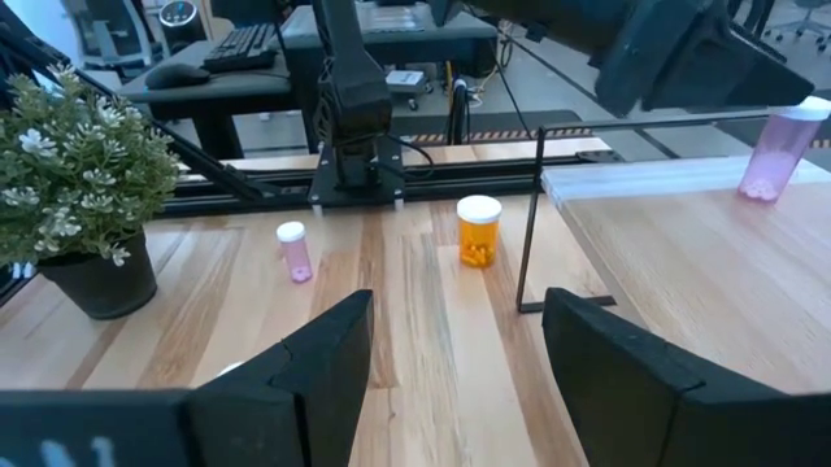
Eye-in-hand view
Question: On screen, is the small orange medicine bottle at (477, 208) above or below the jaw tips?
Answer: In the shot, the small orange medicine bottle at (477, 208) is above the jaw tips.

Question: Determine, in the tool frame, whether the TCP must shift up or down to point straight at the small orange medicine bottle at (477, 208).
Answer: The gripper should go down.

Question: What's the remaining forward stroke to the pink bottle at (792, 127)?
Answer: Close to 0.150 m.

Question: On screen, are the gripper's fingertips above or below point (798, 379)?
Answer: In the frame, the gripper's fingertips are above point (798, 379).

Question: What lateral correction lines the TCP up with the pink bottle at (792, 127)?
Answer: Looks like 0.202 m to the right.

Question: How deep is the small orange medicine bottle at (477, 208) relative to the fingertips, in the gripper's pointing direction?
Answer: 0.317 m along the approach axis.

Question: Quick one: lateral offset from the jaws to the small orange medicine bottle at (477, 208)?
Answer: Should be 0.046 m to the right.

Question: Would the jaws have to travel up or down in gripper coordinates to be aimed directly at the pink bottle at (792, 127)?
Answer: It's up.

